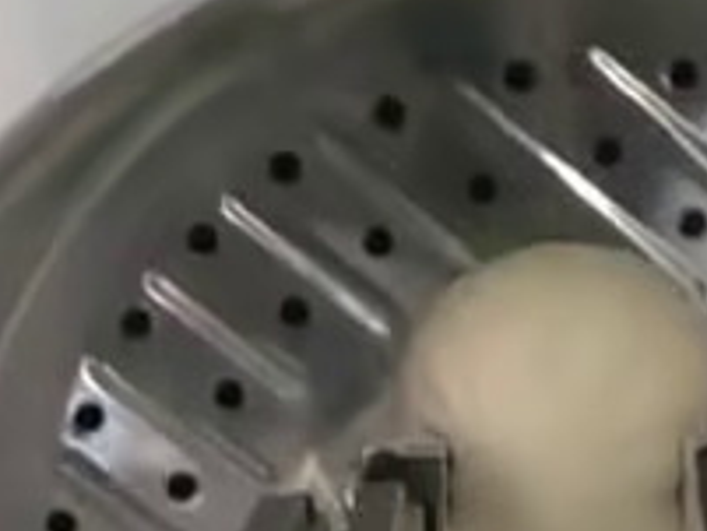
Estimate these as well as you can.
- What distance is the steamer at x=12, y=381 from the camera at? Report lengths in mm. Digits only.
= 251
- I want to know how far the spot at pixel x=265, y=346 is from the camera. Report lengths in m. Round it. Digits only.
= 0.26
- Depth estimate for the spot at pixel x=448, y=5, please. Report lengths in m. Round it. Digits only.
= 0.24
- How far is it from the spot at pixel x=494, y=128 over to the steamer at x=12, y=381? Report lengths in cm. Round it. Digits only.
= 11
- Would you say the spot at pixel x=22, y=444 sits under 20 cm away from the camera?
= No
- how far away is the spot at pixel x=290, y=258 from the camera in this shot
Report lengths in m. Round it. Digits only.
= 0.25
